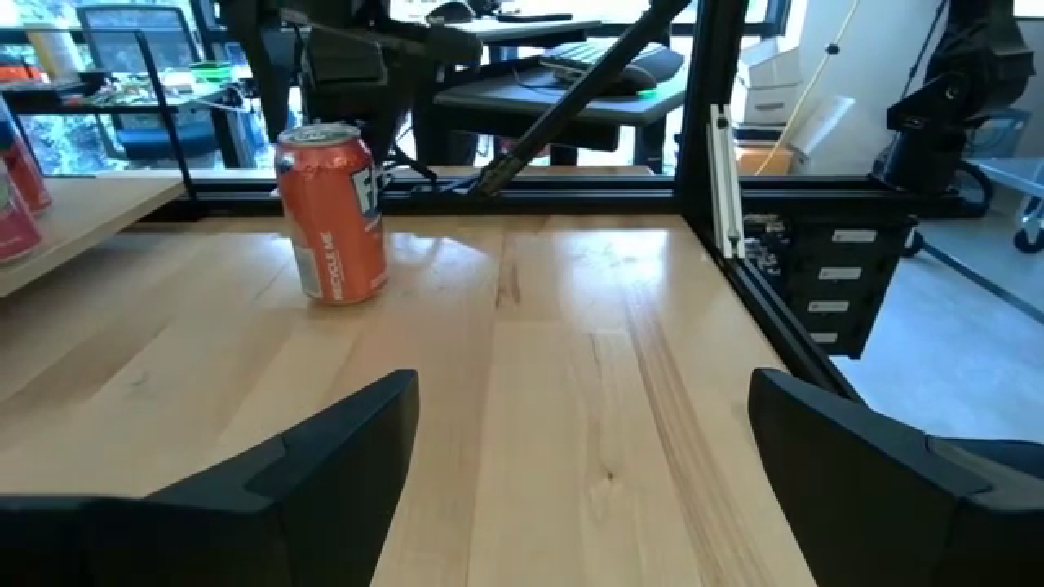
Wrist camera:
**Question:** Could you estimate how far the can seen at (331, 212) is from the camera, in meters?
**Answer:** About 0.356 m from the camera.

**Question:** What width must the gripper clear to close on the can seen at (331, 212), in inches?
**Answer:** I'd estimate 2.4 in.

